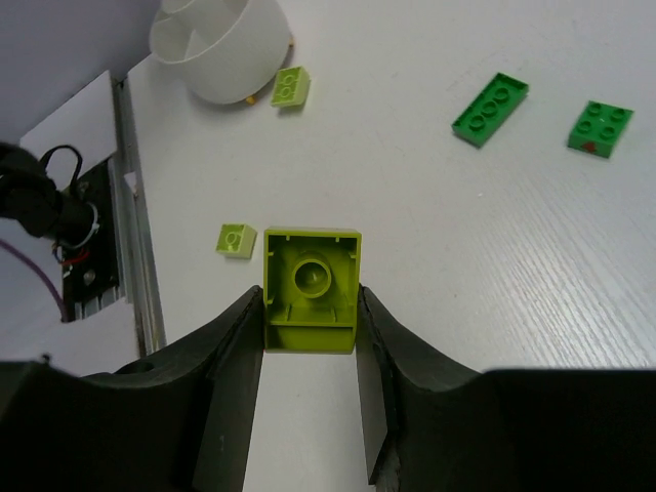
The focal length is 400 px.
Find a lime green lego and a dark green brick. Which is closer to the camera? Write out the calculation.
Lime green lego: pixel (311, 263), depth: about 13.6 cm
Dark green brick: pixel (504, 92), depth: about 35.3 cm
Comparison: 13.6 < 35.3
Closer: lime green lego
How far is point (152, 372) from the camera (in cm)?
7.0
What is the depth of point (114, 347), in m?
0.46
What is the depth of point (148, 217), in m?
0.52
